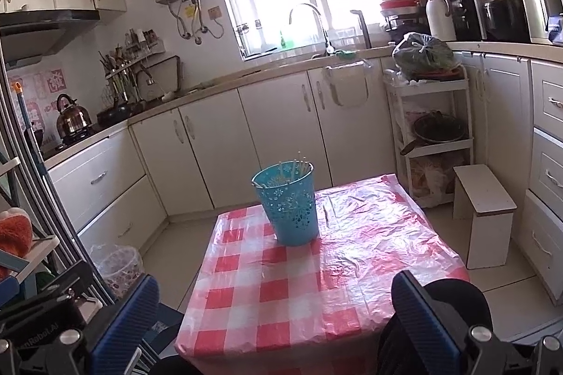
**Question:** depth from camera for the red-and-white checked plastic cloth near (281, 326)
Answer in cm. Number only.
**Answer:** 43.1

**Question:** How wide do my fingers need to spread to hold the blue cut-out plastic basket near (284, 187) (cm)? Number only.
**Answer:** 11.0

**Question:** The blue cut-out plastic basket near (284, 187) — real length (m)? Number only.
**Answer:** 0.193

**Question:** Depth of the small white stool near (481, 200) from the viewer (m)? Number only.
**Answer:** 0.807

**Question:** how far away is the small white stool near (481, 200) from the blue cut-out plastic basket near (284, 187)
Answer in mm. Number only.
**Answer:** 739

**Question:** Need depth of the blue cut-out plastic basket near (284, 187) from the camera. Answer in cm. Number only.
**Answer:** 55.7

